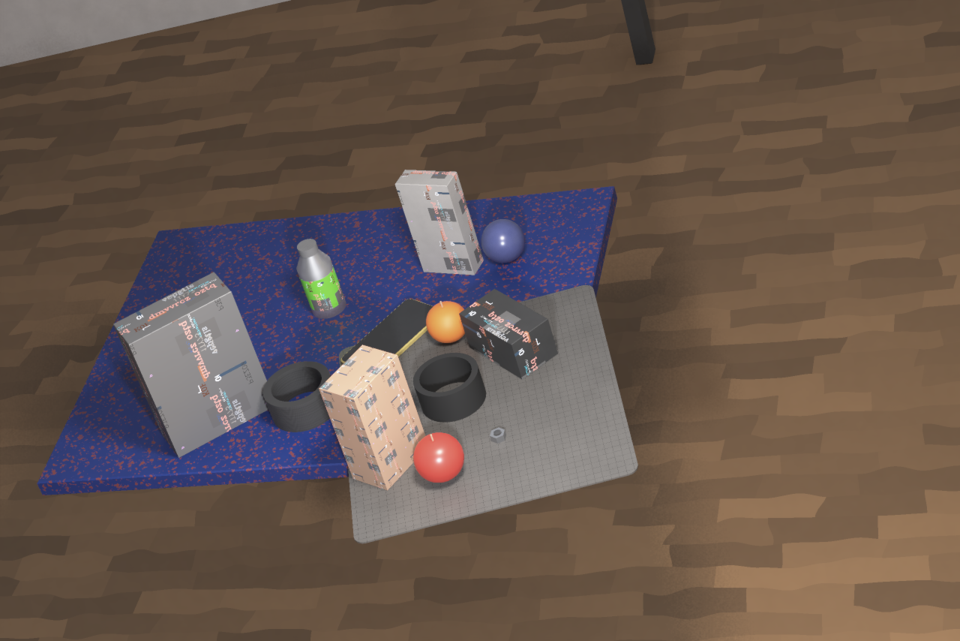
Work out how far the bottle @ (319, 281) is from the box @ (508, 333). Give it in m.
0.36

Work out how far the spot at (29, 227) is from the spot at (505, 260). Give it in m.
1.98

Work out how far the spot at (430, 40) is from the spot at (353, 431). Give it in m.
2.40

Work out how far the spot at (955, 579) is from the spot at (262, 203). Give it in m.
1.96

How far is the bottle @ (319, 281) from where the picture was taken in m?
3.20

